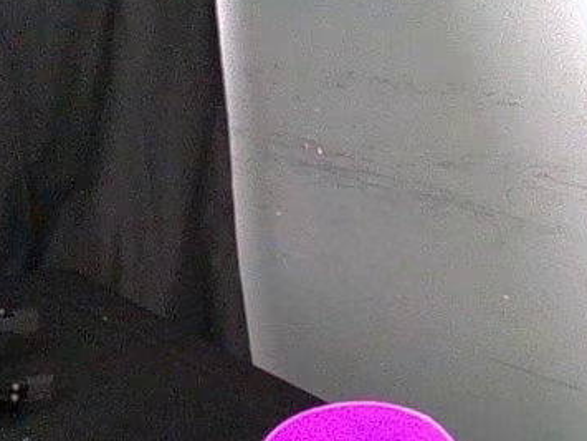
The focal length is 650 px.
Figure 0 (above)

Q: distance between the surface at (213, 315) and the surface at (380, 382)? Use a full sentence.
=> The straight-line distance between the surface at (213, 315) and the surface at (380, 382) is 283 mm.
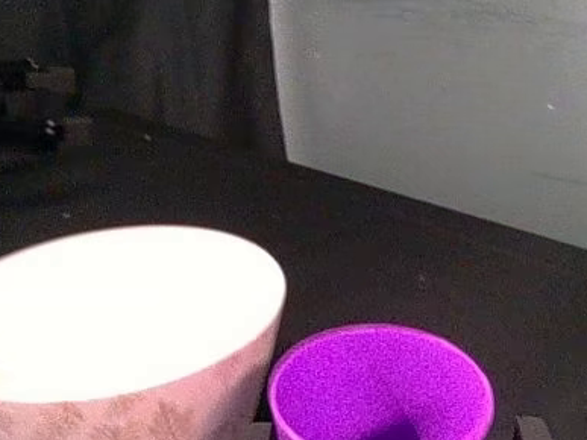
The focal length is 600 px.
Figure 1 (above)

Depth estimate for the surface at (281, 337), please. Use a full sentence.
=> In this image, the depth of the surface at (281, 337) is roughly 351 mm.
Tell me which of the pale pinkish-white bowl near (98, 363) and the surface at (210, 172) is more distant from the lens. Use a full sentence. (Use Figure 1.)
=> Looking at the pale pinkish-white bowl near (98, 363) and the surface at (210, 172), the one further back is the surface at (210, 172).
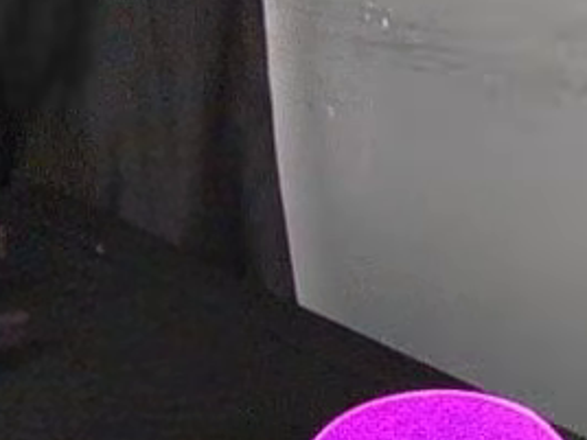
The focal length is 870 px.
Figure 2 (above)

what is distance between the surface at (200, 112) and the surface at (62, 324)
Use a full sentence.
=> Between the surface at (200, 112) and the surface at (62, 324), the distance is 416 mm.
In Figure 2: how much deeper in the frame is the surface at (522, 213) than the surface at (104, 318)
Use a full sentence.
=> Compared with the surface at (104, 318), the surface at (522, 213) is farther from the lens by 166 mm.
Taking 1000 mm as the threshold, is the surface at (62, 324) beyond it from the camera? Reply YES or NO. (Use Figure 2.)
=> NO
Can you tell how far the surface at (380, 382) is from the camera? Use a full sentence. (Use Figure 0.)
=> Seen from the camera, the surface at (380, 382) lies at a depth of 969 mm.
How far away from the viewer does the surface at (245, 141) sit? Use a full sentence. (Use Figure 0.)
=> The range from the camera to the surface at (245, 141) is 1077 mm.
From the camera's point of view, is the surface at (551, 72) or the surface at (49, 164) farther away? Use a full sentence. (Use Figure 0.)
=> Depth comparison of the surface at (49, 164) and the surface at (551, 72): the farther is the surface at (49, 164).
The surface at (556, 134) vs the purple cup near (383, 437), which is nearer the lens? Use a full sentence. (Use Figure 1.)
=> The nearer to the camera, of the surface at (556, 134) and the purple cup near (383, 437), is the purple cup near (383, 437).
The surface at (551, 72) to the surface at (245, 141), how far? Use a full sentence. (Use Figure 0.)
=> The actual distance between the surface at (551, 72) and the surface at (245, 141) is close to 514 mm.
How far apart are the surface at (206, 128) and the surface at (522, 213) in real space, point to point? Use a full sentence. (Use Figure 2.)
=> The direct distance between the surface at (206, 128) and the surface at (522, 213) works out to 392 mm.
